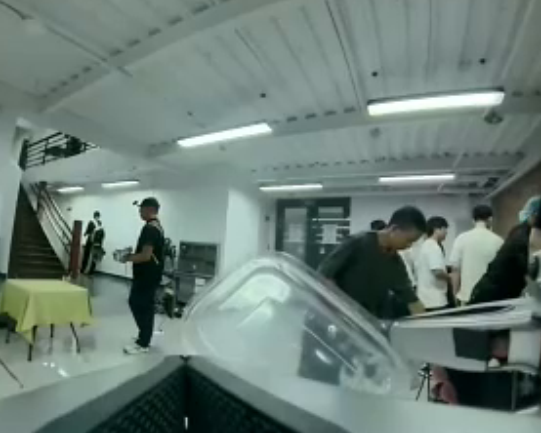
<question>Determine the distance from pixel (135,55) to pixel (319,223). In feet, please.</question>
<answer>15.2 feet</answer>
<question>Determine whether pixel (209,30) or pixel (170,59) is closer to the camera.</question>
<answer>pixel (209,30)</answer>
<question>At what distance from the camera does pixel (319,223) appear, in feet?</question>
<answer>19.8 feet</answer>
